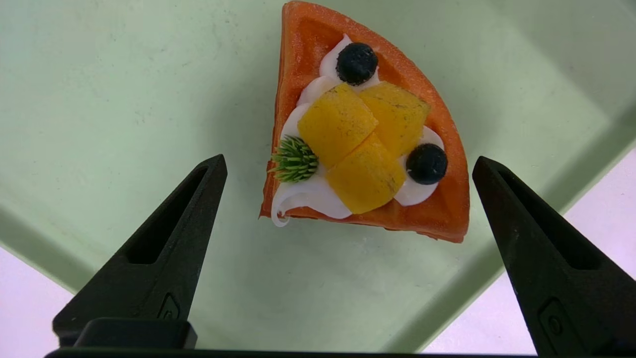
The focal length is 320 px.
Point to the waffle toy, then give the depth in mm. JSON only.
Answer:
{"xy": [368, 144], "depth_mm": 94}

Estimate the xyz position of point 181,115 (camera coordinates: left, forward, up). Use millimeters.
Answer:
(65, 150, 31)

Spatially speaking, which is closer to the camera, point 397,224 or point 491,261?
point 397,224

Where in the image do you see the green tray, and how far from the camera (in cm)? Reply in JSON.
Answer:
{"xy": [124, 100], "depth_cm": 14.9}

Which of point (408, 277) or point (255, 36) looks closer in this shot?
point (255, 36)

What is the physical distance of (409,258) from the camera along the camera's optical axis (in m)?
0.16

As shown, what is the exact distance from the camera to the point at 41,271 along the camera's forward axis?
0.523ft

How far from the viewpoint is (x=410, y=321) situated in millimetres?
170

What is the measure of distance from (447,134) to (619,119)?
0.317 ft

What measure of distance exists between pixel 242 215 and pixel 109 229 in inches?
2.74

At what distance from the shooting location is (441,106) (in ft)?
0.37

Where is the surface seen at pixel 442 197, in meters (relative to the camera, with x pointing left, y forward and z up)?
(-0.045, 0.119, -0.006)

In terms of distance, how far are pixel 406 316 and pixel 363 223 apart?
7.6cm

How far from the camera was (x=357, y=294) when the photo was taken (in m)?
0.17

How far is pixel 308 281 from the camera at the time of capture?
0.17 m

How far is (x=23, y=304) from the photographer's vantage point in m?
0.17

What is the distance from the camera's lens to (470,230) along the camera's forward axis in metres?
0.16

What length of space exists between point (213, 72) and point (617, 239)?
212 mm

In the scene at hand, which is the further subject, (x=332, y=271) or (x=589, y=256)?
(x=332, y=271)
